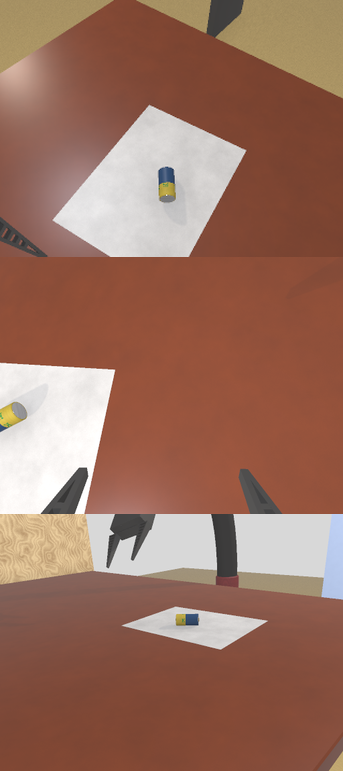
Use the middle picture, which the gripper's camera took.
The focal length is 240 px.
Input: Along the viewing direction, how far away is the battery at (12, 415)? No need to be exact.
Output: Around 0.30m.
Input: Guess how far the point at (125, 327) is from the lens. No need to be exact.
Output: Around 0.33m.
Input: How far is the point at (278, 326) from where the picture was taken? No need to be exact.
Output: Around 0.29m.
Input: How much distance lies between the point at (278, 326) and the battery at (12, 415), point to point? No need to be exact.
Output: Around 0.34m.
Input: Camera-to-point at (35, 344) range? No need to be exact.
Output: Around 0.36m.
